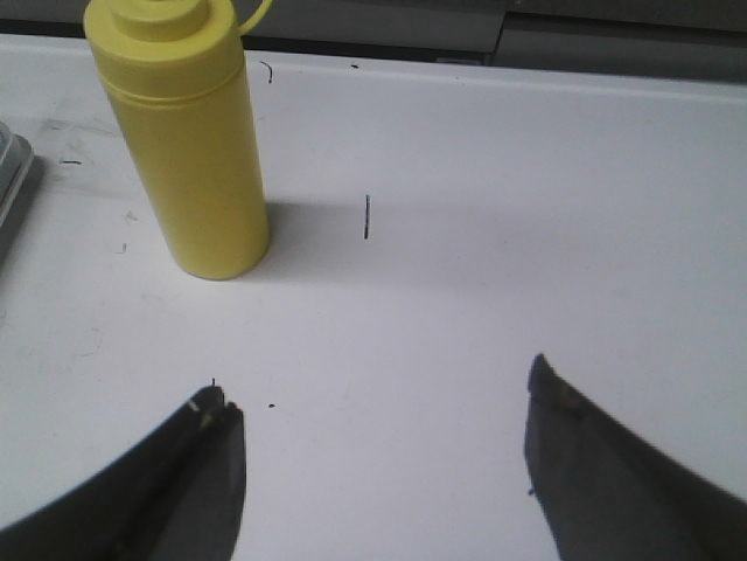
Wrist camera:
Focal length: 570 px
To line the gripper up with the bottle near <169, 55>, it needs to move 8.2 cm to the left.
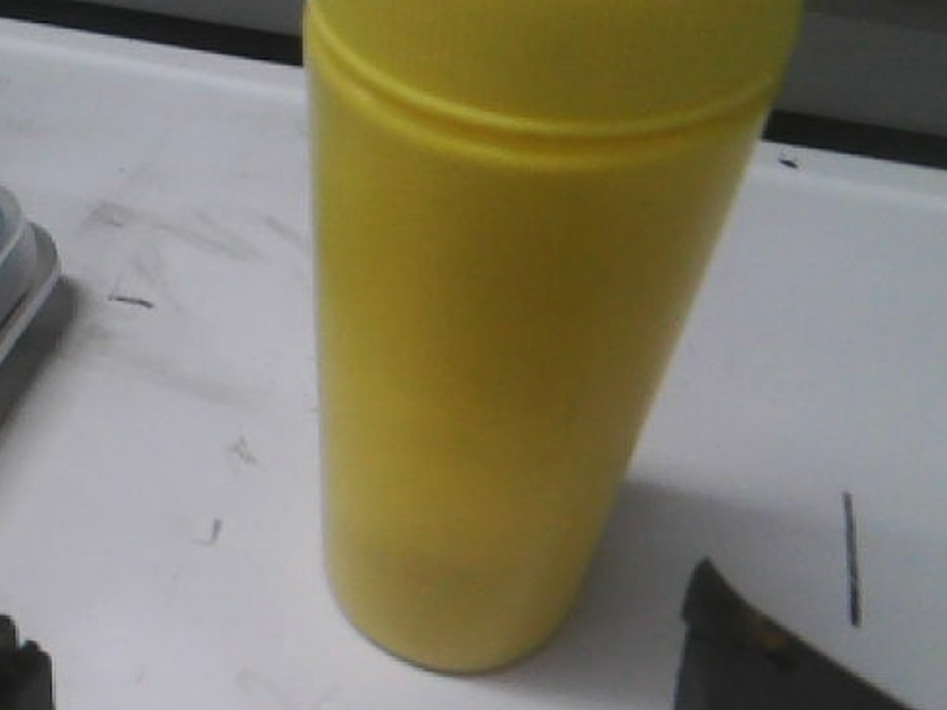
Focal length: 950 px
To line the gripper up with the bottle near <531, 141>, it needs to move 1.9 cm to the right.
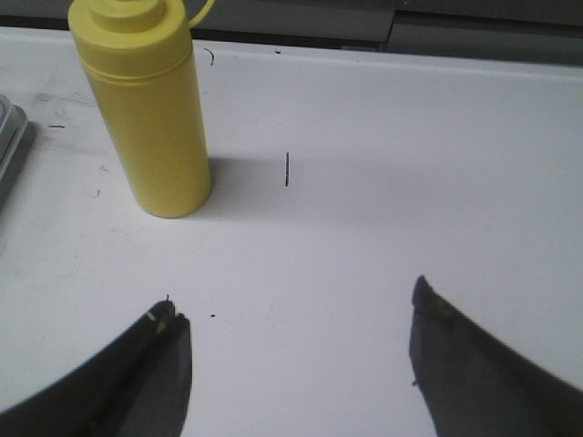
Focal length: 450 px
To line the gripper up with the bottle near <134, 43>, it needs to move 8.2 cm to the left.
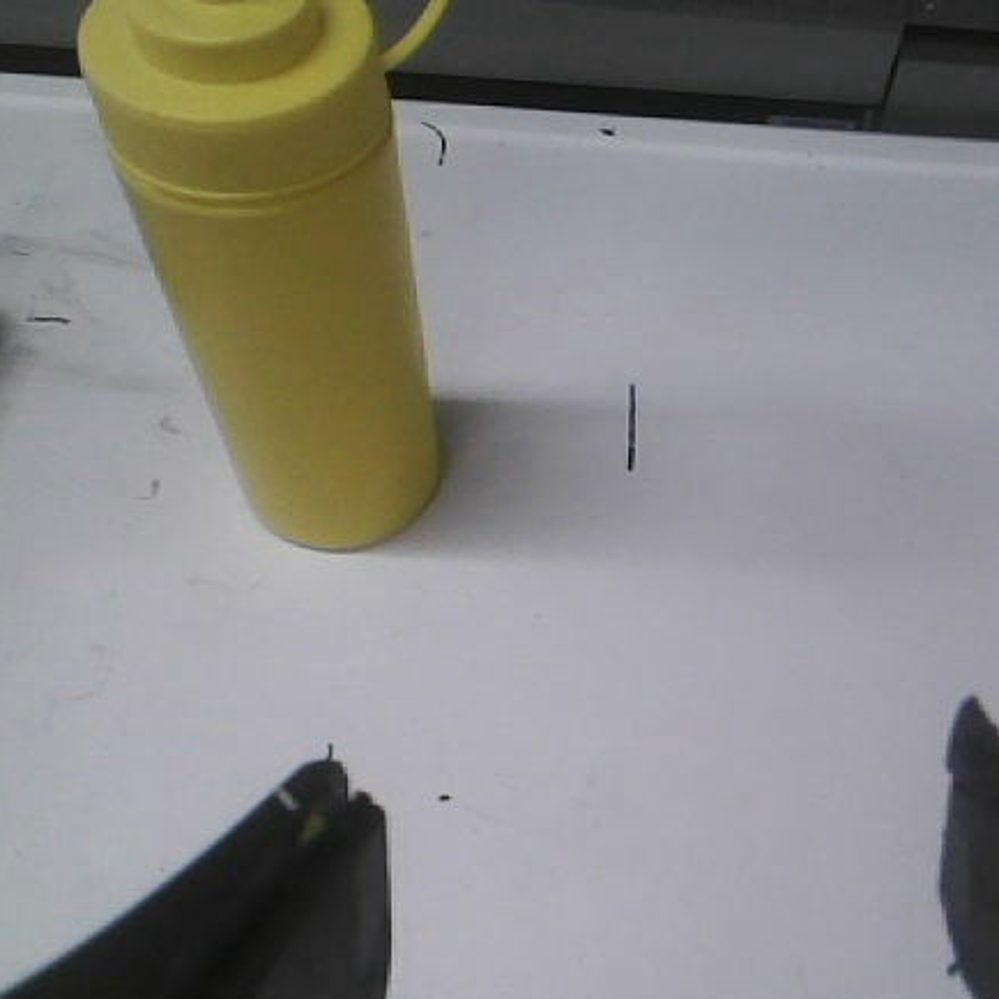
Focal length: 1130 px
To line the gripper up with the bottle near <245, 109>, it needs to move 8.2 cm to the left.
